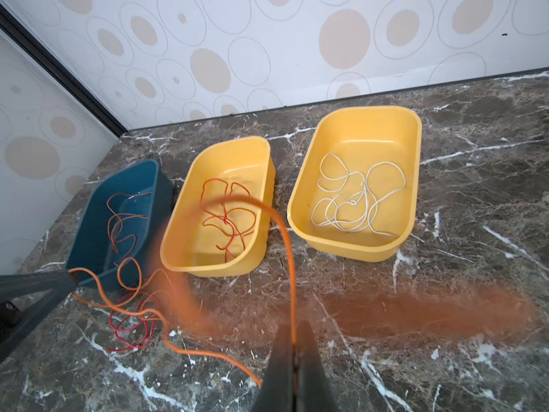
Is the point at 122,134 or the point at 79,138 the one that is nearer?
the point at 79,138

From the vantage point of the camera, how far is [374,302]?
281 mm

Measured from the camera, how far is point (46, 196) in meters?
0.693

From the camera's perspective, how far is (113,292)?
17.69 inches

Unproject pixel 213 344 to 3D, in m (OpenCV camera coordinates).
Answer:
(-0.083, 0.180, 0.331)

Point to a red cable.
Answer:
(129, 321)

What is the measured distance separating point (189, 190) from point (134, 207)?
0.667 feet

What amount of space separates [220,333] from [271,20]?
0.549 m

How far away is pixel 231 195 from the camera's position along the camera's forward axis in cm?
45.5

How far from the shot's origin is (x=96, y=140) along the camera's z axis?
803 millimetres

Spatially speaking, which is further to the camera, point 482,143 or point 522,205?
point 482,143

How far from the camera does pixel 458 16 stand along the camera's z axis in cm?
37.8

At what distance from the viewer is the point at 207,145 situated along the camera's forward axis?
60.2 cm

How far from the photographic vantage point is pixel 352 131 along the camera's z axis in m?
0.413

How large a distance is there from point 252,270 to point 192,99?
20.99 inches

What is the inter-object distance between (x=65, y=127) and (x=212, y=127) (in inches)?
17.72

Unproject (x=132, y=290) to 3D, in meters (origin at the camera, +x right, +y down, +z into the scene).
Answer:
(-0.246, 0.139, 0.431)

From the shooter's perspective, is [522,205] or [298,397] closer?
[298,397]
